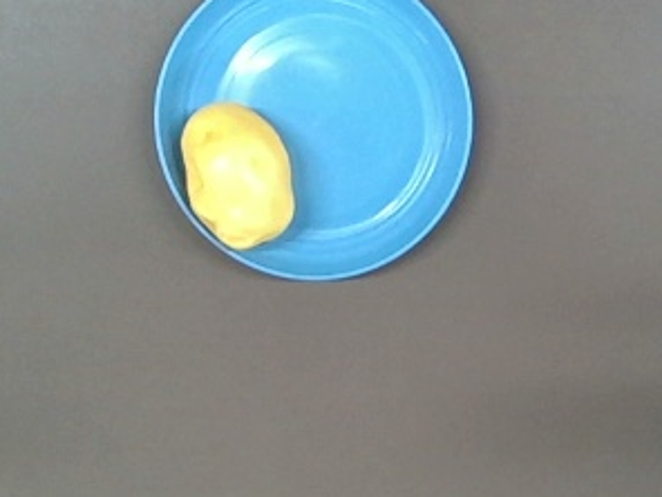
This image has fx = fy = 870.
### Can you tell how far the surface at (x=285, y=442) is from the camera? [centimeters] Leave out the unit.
60.1

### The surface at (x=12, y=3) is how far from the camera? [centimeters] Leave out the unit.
56.3

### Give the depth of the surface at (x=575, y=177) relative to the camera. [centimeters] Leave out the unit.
56.3

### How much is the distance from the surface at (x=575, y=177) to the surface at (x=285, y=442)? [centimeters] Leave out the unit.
26.7

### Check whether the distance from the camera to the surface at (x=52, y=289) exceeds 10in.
yes

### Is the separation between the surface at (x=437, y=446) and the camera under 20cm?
no

